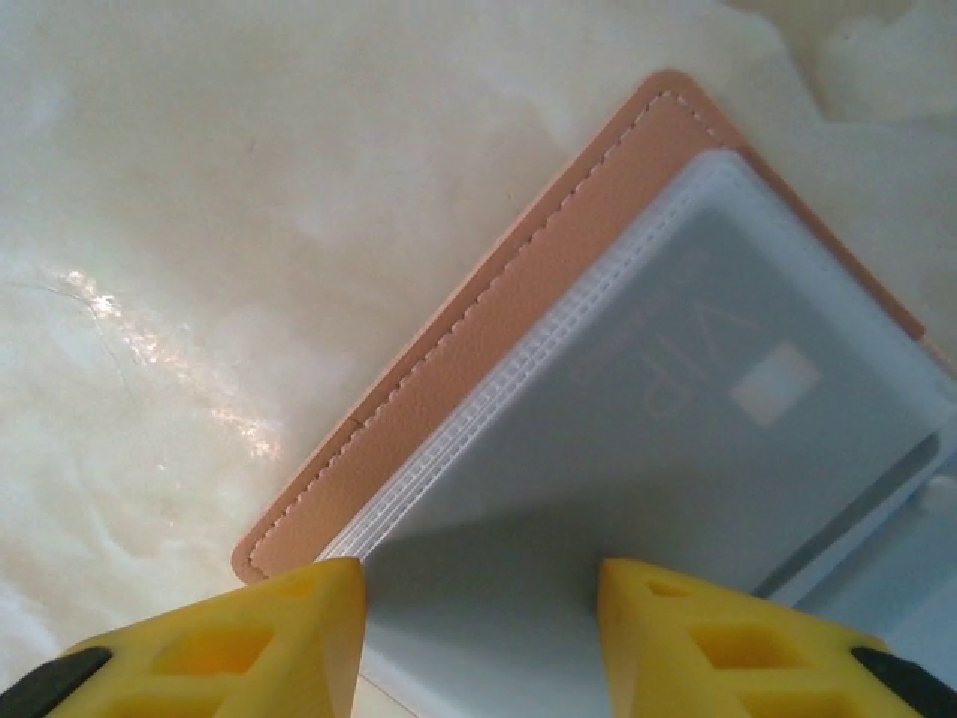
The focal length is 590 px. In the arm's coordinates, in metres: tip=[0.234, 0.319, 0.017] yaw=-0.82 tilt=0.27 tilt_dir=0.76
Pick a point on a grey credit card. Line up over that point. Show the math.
Grey credit card: pixel (715, 407)
Where the gripper would land: (482, 587)
Error right in the image ≈ 0.034 m
Error up in the image ≈ 0.030 m
Image right, in the arm's axes = (cos(yaw), sin(yaw)) = (cos(-0.82), sin(-0.82)) = (0.682, -0.731)
Image up, in the arm's axes = (-sin(yaw), cos(yaw)) = (0.731, 0.682)
Move = error right × image right + error up × image up = 0.034 × (0.682, -0.731) + 0.030 × (0.731, 0.682) = (0.045, -0.004) m
New position = tip + move = (0.234, 0.319) + (0.045, -0.004) = (0.279, 0.315) m
Distance to move = √(0.045² + (-0.004)²) = 0.045 m
Already lined up (within 0.02 m)? 0.045 ≥ 0.02, so no
